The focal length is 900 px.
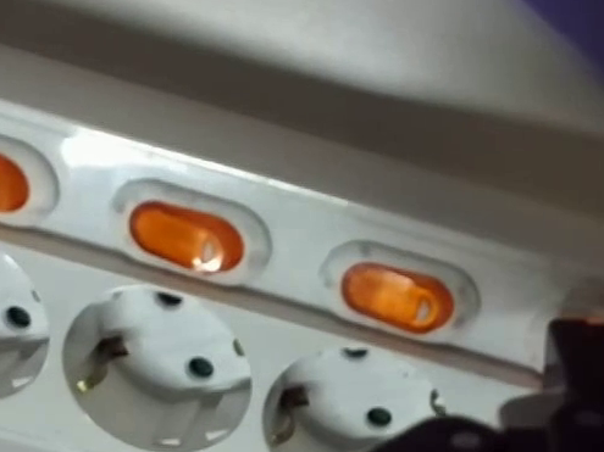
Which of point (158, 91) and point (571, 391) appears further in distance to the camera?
point (158, 91)

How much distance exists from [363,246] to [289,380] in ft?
0.144

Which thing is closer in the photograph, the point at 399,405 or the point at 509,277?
the point at 509,277

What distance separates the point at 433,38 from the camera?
7.44 inches

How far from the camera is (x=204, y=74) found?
203 mm

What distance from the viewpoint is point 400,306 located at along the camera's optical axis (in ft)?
0.571

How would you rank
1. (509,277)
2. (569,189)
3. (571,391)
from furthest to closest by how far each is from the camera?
(569,189)
(509,277)
(571,391)

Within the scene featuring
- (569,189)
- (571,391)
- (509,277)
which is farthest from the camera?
(569,189)

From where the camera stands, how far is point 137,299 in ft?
0.654

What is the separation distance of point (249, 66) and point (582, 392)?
105 mm

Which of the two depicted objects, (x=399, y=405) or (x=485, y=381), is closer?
(x=485, y=381)

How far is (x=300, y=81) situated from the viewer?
199 millimetres

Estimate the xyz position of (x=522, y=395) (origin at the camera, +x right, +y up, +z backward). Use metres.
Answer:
(0.044, -0.034, -0.174)

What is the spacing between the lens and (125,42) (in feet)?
0.670

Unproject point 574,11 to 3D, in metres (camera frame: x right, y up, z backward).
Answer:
(0.056, 0.044, -0.180)

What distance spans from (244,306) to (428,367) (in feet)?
0.126

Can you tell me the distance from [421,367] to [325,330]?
0.068 ft

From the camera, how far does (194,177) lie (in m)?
0.173

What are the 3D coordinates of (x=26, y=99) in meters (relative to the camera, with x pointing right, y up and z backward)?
(-0.051, 0.023, -0.179)

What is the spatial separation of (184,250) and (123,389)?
4.5cm

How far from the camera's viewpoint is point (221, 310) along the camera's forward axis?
0.180m

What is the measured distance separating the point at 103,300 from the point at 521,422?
0.292ft

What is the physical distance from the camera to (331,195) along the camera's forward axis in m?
0.171
